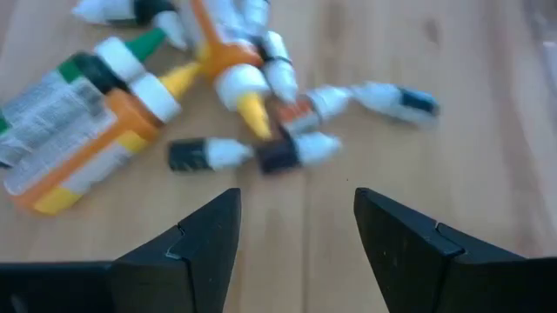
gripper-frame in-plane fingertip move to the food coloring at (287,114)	Left 5 millimetres and up 21 millimetres.
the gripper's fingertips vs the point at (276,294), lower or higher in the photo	Higher.
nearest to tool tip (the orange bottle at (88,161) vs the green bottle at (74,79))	The orange bottle.
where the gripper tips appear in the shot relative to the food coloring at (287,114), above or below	Below.
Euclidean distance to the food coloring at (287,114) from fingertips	69 millimetres.
